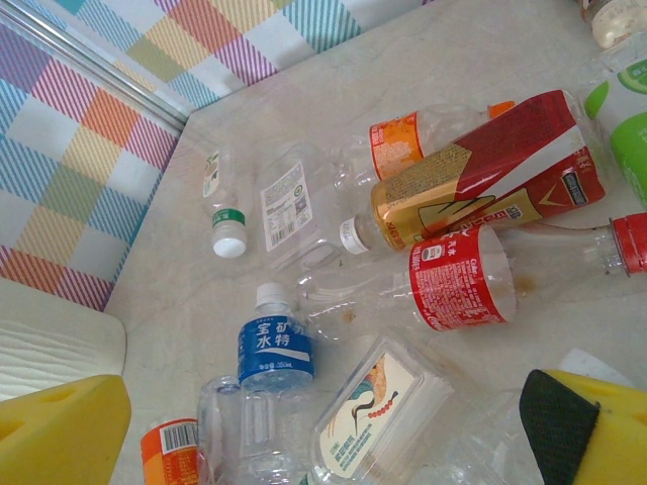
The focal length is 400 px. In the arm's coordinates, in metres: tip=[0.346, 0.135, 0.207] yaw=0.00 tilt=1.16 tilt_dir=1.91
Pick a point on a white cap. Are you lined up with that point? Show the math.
White cap: pixel (271, 294)
Going straight down, the gripper lands at: (540, 455)
Offset right in the picture ≈ -0.180 m
Offset up in the picture ≈ 0.140 m
Picture right, in the arm's axes = (cos(yaw), sin(yaw)) = (cos(0.00), sin(0.00)) = (1.000, 0.000)
Picture up, in the arm's axes = (-sin(yaw), cos(yaw)) = (0.000, 1.000)
Move = offset right × picture right + offset up × picture up = -0.180 × (1.000, 0.000) + 0.140 × (0.000, 1.000) = (-0.180, 0.140) m
Target = tip + move = (0.346, 0.135) + (-0.180, 0.140) = (0.166, 0.275) m
Distance to move = √((-0.180)² + 0.140²) = 0.228 m
Lined up (within 0.02 m)? 0.228 ≥ 0.02, so no
